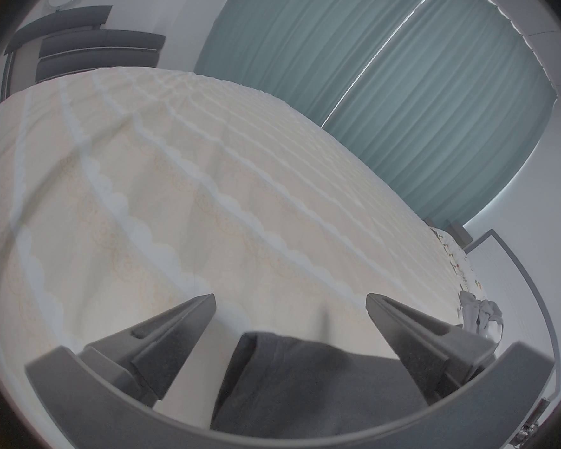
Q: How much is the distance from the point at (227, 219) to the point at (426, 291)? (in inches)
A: approximately 15.9 inches
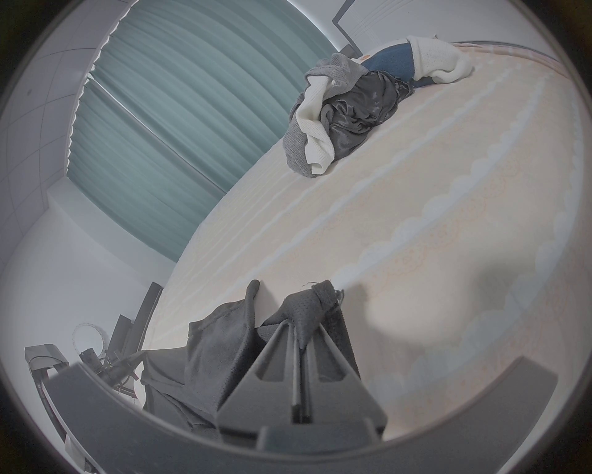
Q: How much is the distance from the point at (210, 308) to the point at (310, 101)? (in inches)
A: approximately 14.1 inches
